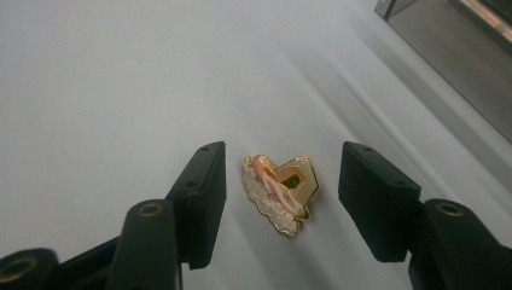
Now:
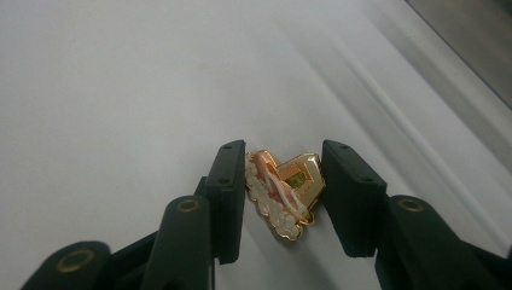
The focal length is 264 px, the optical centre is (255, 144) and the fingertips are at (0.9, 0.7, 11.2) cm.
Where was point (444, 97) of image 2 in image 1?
[429, 106]
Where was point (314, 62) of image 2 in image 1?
[309, 75]
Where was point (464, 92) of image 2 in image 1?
[446, 101]
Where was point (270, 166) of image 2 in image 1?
[268, 169]
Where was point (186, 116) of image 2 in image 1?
[193, 124]
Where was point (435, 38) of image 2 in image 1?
[415, 54]
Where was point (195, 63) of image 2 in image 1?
[202, 78]
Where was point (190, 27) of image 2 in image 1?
[198, 46]
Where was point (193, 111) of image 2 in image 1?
[199, 120]
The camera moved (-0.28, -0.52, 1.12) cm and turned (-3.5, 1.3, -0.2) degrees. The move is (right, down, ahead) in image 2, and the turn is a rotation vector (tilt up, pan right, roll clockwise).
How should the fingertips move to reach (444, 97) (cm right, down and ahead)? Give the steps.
Match in image 1: (429, 106)
Lens distortion: small
With the camera's turn undone = (429, 106) rotated by (3.5, -1.3, 0.2) degrees = (422, 91)
Shift in x = 422 - 444 = -22 px
Pixels from centre = 422 - 255 = 167 px
Depth = (focal length * move right - pixels from centre * move ahead) / shift = (264 * (-0.28) - 167 * 1.12) / (-22) = (-73.92 - 187.04) / (-22) = -260.96 / (-22) = 11.9 cm
Right of the camera = (x - centre x) * depth / focal length = (444 - 255) * 11.9 / 264 = 8.5 cm
Down from the camera = (y - centre y) * depth / focal length = (97 - 144) * 11.9 / 264 = -2.1 cm
Offset = (right, down, depth) - fingertips = (8.5, -2.1, 11.9) - (0.9, 0.7, 11.2) = (7.6, -2.8, 0.7) cm
Between the fingers? no
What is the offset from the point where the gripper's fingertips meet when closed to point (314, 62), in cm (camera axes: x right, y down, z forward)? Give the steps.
Match in image 1: (309, 75)
Lens distortion: small
With the camera's turn undone = (309, 75) rotated by (3.5, -1.3, 0.2) degrees = (304, 58)
Shift in x = 304 - 314 = -10 px
Pixels from centre = 304 - 255 = 49 px
Depth = (focal length * move right - pixels from centre * move ahead) / shift = (264 * (-0.28) - 49 * 1.12) / (-10) = (-73.92 - 54.88) / (-10) = -128.8 / (-10) = 12.9 cm
Right of the camera = (x - centre x) * depth / focal length = (314 - 255) * 12.9 / 264 = 2.9 cm
Down from the camera = (y - centre y) * depth / focal length = (62 - 144) * 12.9 / 264 = -4.0 cm
Offset = (right, down, depth) - fingertips = (2.9, -4.0, 12.9) - (0.9, 0.7, 11.2) = (2.0, -4.7, 1.7) cm
Between the fingers? no
